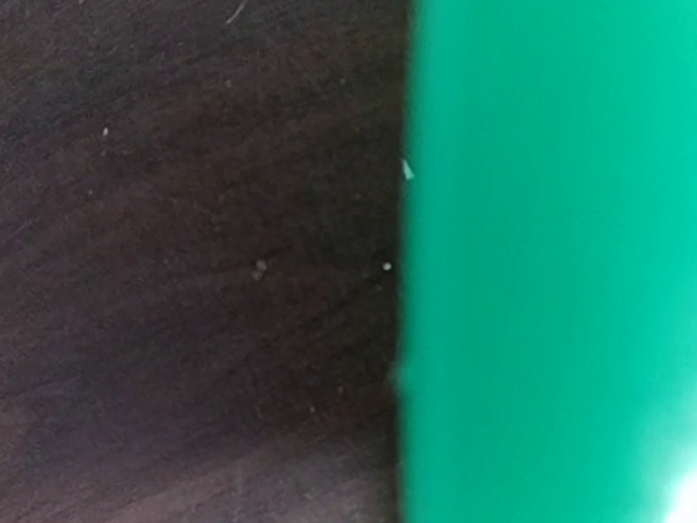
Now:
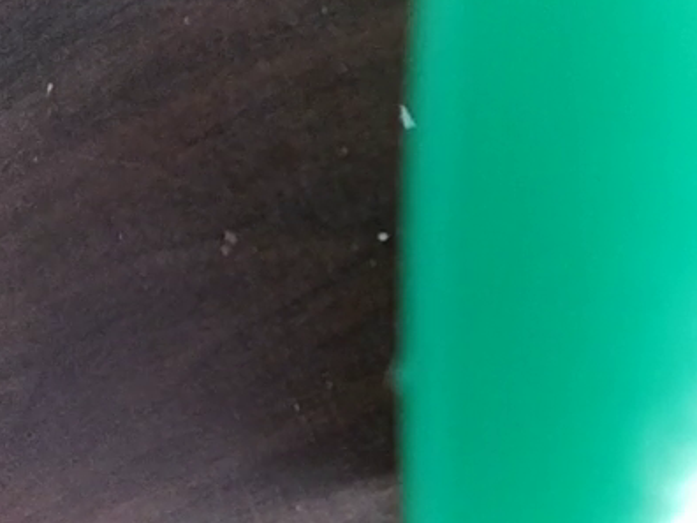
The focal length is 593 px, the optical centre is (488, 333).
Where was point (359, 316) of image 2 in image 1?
[367, 331]
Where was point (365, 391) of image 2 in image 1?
[370, 395]
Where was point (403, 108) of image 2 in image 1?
[404, 159]
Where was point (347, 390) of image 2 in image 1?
[355, 394]
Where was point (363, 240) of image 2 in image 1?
[371, 269]
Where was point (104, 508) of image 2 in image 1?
[133, 502]
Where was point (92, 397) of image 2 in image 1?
[130, 400]
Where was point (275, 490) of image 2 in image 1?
[290, 482]
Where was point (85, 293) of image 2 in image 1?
[130, 309]
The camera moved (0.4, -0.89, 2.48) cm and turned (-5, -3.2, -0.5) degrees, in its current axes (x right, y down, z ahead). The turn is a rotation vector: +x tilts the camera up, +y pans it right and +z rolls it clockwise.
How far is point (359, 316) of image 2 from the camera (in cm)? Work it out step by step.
Match in image 1: (367, 331)
Lens distortion: small
Corrected for the turn = (367, 331) rotated by (5, 3.2, 0.5) degrees = (401, 278)
Disparity in x = 401 - 359 = 42 px
Pixels from centre = 401 - 488 = -87 px
Depth = (focal length * move right - pixels from centre * move ahead) / disparity = (593 * 0.4 - (-87) * 2.48) / 42 = (237.2 - (-215.76)) / 42 = 452.96 / 42 = 10.8 cm
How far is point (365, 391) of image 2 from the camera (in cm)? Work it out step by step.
Match in image 1: (370, 395)
Lens distortion: small
Corrected for the turn = (370, 395) rotated by (5, 3.2, 0.5) degrees = (404, 342)
Disparity in y = 342 - 391 = -49 px
Pixels from centre = 342 - 333 = 9 px
Depth = (focal length * move down - pixels from centre * move ahead) / disparity = (593 * (-0.89) - 9 * 2.48) / (-49) = (-527.77 - 22.32) / (-49) = -550.09 / (-49) = 11.2 cm
